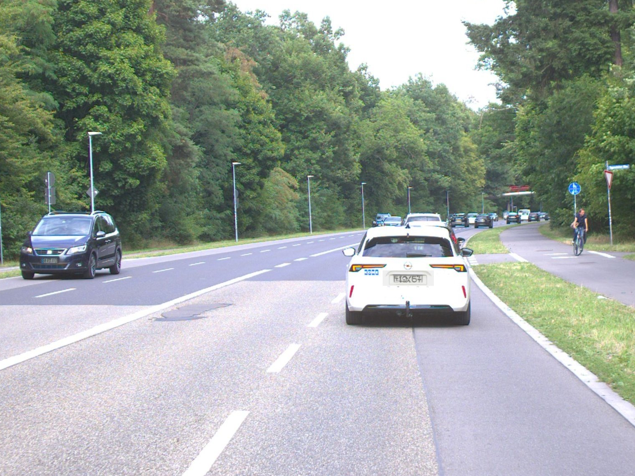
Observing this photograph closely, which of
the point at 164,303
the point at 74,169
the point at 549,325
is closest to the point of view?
the point at 549,325

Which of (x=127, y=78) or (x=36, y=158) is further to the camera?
(x=127, y=78)

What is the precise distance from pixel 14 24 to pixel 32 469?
53375 mm

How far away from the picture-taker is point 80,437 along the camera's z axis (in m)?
9.91

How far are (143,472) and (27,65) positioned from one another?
53.2m

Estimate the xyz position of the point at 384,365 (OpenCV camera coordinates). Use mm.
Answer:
(690, 1319, 14782)

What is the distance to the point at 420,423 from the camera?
1060cm

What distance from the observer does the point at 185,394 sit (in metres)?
12.3

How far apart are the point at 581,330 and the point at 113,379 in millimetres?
7724

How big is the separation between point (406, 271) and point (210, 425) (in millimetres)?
8770

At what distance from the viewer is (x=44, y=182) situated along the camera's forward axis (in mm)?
61583

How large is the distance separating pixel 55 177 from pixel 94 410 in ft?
169

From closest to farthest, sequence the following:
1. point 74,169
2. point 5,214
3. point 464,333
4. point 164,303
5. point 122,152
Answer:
point 464,333, point 164,303, point 5,214, point 74,169, point 122,152

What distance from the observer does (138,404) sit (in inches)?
462

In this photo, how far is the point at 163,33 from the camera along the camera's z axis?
70836 mm

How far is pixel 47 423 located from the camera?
10.6m

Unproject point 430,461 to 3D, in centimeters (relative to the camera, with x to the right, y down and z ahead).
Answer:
(71, 140, 894)

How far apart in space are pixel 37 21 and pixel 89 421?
55607 millimetres

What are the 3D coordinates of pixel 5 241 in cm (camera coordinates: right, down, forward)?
(-1239, 12, 5687)

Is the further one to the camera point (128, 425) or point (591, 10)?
point (591, 10)

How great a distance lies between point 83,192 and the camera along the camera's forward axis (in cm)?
6252

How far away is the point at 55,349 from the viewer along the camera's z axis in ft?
54.5

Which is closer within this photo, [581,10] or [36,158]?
[36,158]
